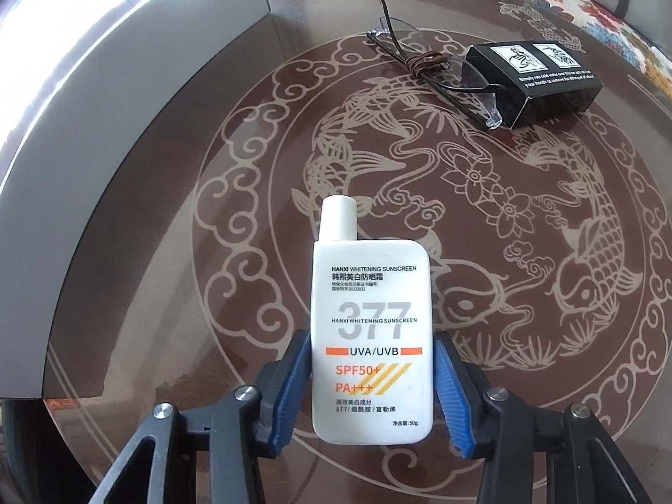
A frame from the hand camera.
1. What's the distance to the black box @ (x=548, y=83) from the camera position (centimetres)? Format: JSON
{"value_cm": 13.1}
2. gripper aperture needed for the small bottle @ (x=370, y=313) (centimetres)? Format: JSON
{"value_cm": 4.5}
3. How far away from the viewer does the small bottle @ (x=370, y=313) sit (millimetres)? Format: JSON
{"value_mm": 108}
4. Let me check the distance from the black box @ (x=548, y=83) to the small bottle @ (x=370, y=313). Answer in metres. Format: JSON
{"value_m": 0.176}
